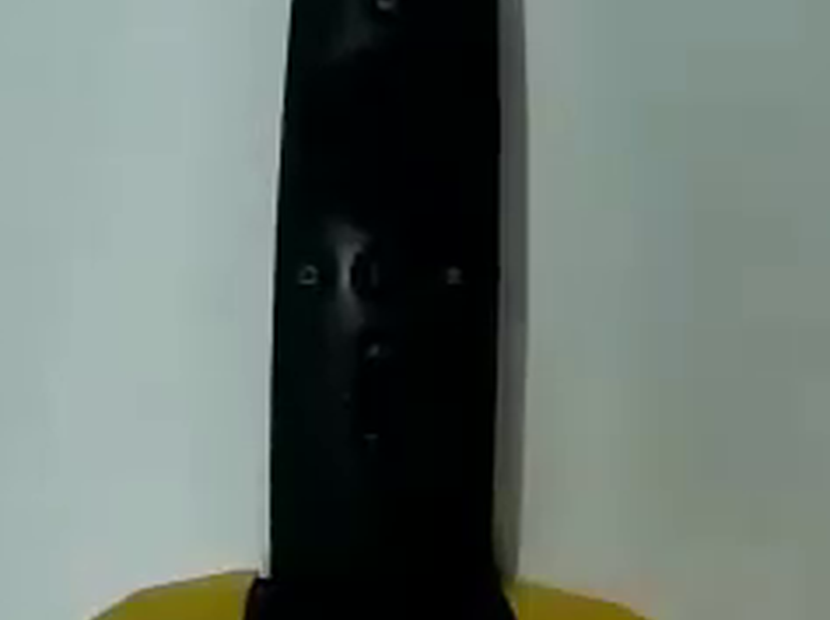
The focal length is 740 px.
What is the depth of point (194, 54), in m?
0.149
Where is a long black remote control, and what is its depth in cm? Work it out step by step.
Position in the image: (386, 260)
Edges: (275, 327), (496, 330)
Apparent span = sqrt((496 - 275)^2 + (330 - 327)^2) = 221 px
Real span ≈ 3.5 cm
Distance from the camera = focal length * real span / apparent span = 740 * 3.5 / 221 = 11.7 cm
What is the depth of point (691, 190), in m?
0.133
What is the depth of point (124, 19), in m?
0.153
